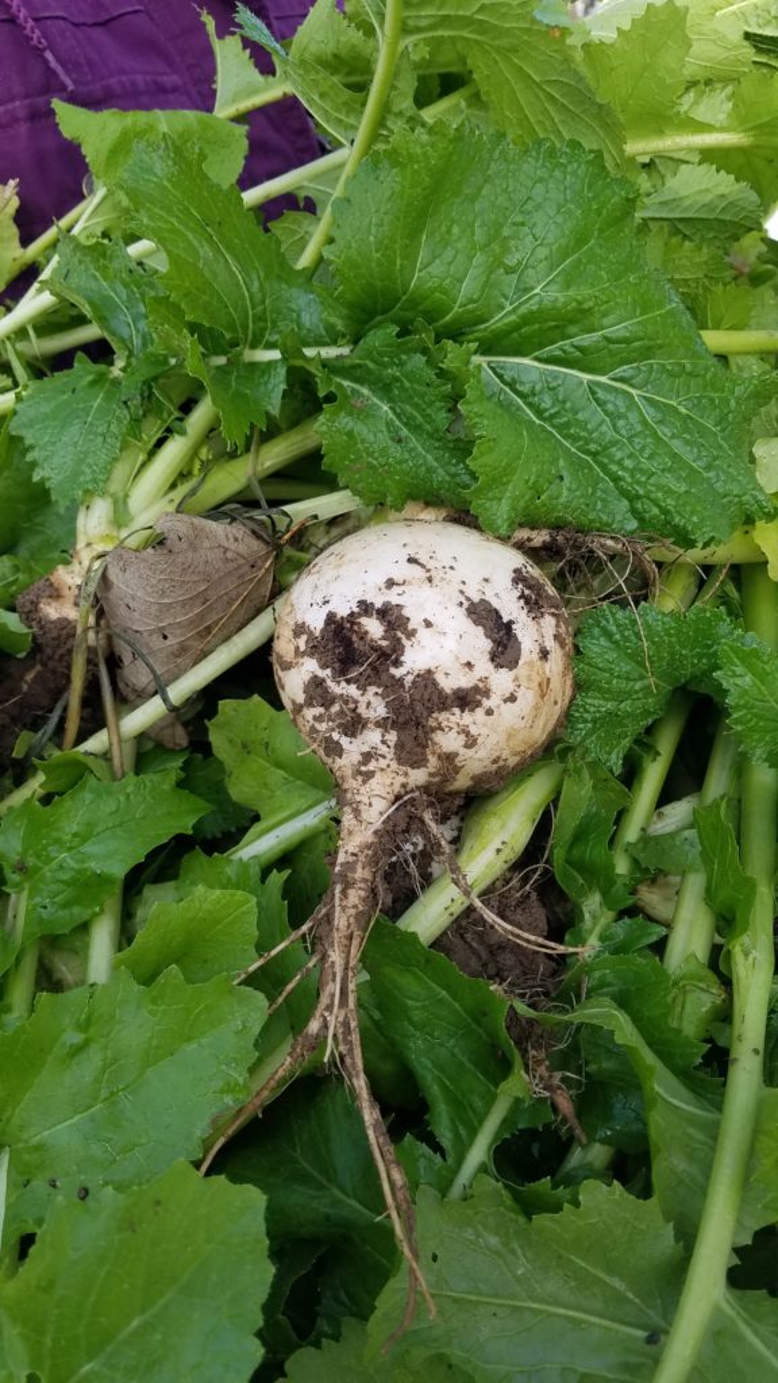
Work out how far the green stem @ (696, 881) is from the white turnip root @ (407, 731).
a: 6 cm
b: 9 cm
b
How much distance separates the camera from the white turnip root @ (407, 731)?
a: 36 cm
b: 56 cm
c: 23 cm
d: 14 cm
a
I'd like the distance from the camera to pixel (115, 1027).
a: 33 cm
b: 11 cm
c: 16 cm
d: 23 cm
a
From where this photo was taken, how far away is the wilted brown leaf @ (181, 600)?
a: 24 cm
b: 38 cm
b
So how far away from us is the green stem @ (696, 881) in this picture?
a: 132 cm
b: 38 cm
c: 245 cm
d: 71 cm
b
I need to know: is the green leaf @ (549, 336) over 79 cm from the camera?
a: No
b: Yes
a
More than 23 cm between the camera and pixel (254, 565)?
a: Yes
b: No
a
